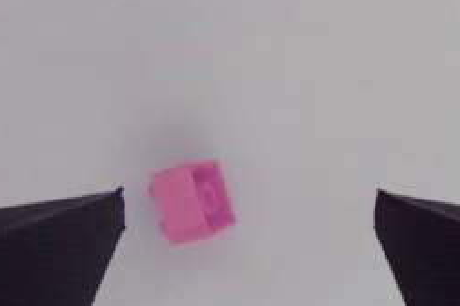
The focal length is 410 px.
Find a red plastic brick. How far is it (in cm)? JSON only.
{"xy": [190, 203], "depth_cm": 15.9}
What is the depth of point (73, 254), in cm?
7.5
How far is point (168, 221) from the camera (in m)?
0.160
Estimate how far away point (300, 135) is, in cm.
21.5
